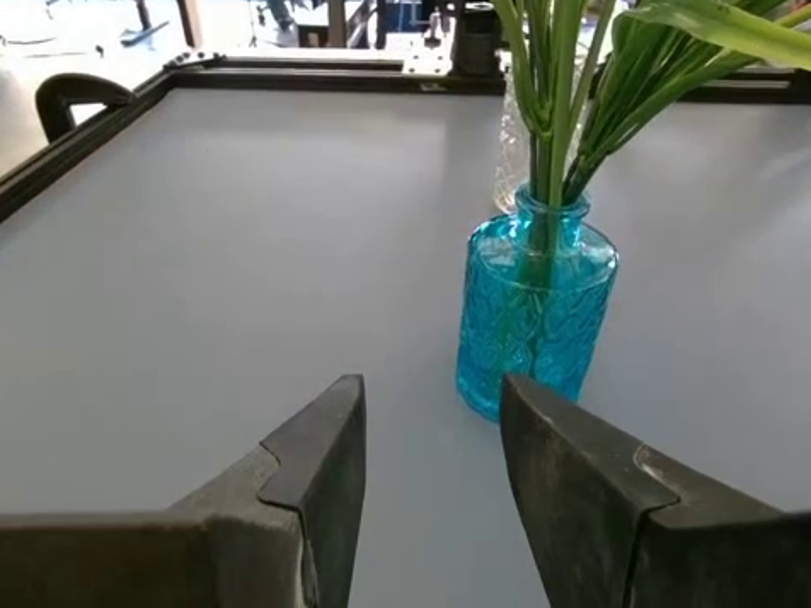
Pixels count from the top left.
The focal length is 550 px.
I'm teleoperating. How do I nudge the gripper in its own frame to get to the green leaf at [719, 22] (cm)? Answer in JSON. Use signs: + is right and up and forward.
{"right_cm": 5.6, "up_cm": 7.1, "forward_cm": 2.4}
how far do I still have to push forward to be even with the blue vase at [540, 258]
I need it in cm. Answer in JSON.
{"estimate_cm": 12.3}
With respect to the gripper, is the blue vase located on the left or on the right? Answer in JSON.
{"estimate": "right"}
